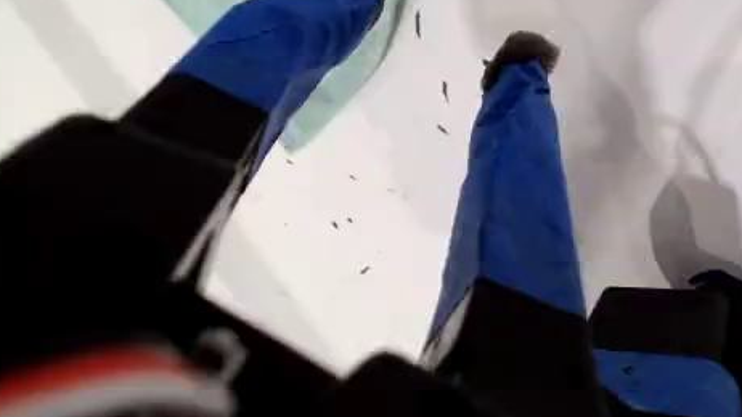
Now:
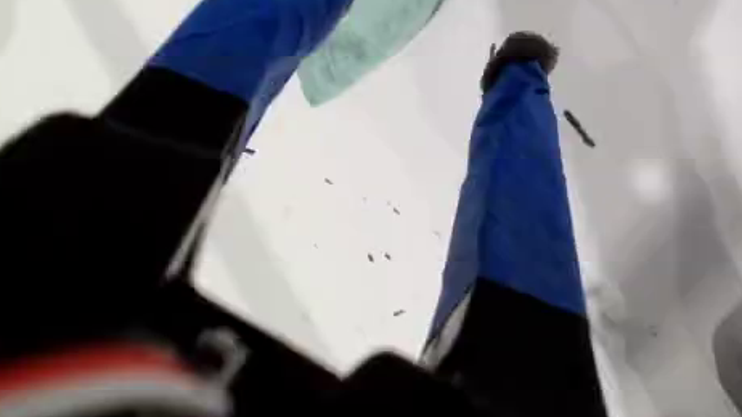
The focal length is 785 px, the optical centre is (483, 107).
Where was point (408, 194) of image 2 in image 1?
[361, 160]
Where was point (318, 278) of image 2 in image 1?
[291, 253]
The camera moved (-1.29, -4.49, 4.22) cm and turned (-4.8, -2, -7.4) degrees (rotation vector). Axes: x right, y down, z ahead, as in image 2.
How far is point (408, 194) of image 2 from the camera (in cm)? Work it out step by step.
In image 1: (361, 160)
Lens distortion: small
Corrected for the turn = (361, 160) rotated by (4.8, 2, 7.4) degrees = (387, 80)
Parallax in y = 80 - 194 = -114 px
Pixels from centre = 80 - 107 = -27 px
Depth = (focal length * move down - pixels from centre * move ahead) / parallax = (785 * (-4.49) - (-27) * 4.22) / (-114) = (-3524.65 - (-113.94)) / (-114) = -3410.71 / (-114) = 29.9 cm
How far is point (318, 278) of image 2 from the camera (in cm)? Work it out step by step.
In image 1: (291, 253)
Lens distortion: small
Corrected for the turn = (291, 253) rotated by (4.8, 2, 7.4) degrees = (309, 162)
Parallax in y = 162 - 278 = -116 px
Pixels from centre = 162 - 107 = 55 px
Depth = (focal length * move down - pixels from centre * move ahead) / parallax = (785 * (-4.49) - 55 * 4.22) / (-116) = (-3524.65 - 232.1) / (-116) = -3756.75 / (-116) = 32.4 cm
